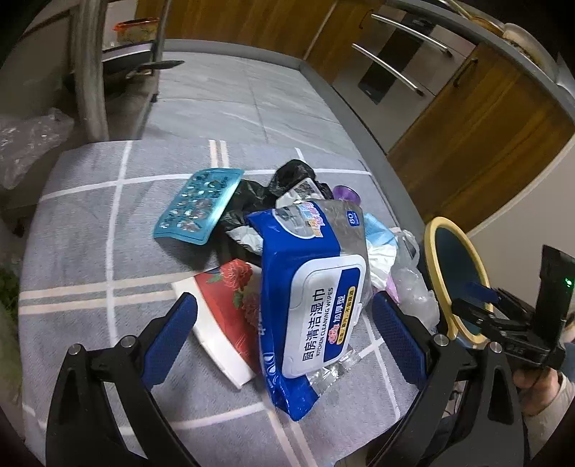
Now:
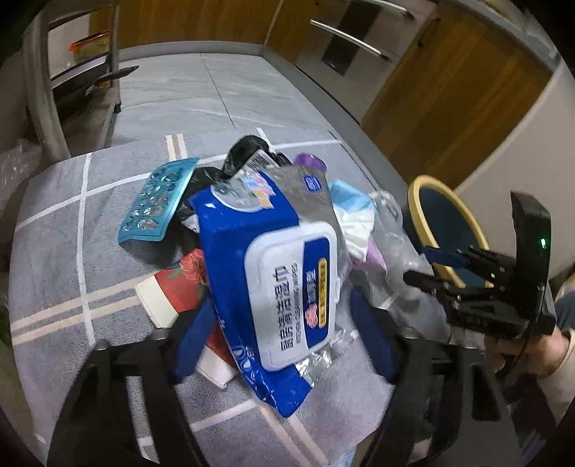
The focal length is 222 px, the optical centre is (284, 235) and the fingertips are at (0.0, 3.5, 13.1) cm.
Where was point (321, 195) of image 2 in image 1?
[358, 230]
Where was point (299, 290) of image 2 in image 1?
[330, 310]
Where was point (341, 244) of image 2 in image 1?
[367, 275]
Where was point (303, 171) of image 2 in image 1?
[347, 207]
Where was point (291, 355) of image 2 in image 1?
[308, 366]
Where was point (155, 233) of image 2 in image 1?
[196, 236]
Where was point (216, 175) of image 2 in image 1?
[259, 191]
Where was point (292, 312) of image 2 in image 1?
[319, 329]
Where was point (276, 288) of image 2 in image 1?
[312, 306]
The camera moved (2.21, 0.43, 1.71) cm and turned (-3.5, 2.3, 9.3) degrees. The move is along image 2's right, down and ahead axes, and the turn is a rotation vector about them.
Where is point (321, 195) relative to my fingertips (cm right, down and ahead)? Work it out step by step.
Same point in image 1: (358, 230)
Lens distortion: too large to triangulate
Estimated depth ≈ 14.0 cm
Right of the camera = (x - centre x) × depth / focal length = (321 - 284) × 14.0 / 222 = 2.3 cm
Down from the camera = (y - centre y) × depth / focal length = (195 - 235) × 14.0 / 222 = -2.5 cm
From the fingertips = (right, down, depth) - fingertips = (2.3, -2.5, 14.0) - (0.0, 3.5, 13.1) = (2.3, -6.0, 0.9) cm
Between the fingers? no
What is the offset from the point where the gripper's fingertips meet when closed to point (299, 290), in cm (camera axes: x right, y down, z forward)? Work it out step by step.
Same point in image 1: (330, 310)
Lens distortion: too large to triangulate
Estimated depth ≈ 12.4 cm
Right of the camera = (x - centre x) × depth / focal length = (299 - 284) × 12.4 / 222 = 0.8 cm
Down from the camera = (y - centre y) × depth / focal length = (290 - 235) × 12.4 / 222 = 3.1 cm
From the fingertips = (right, down, depth) - fingertips = (0.8, 3.1, 12.4) - (0.0, 3.5, 13.1) = (0.8, -0.4, -0.7) cm
Between the fingers? yes
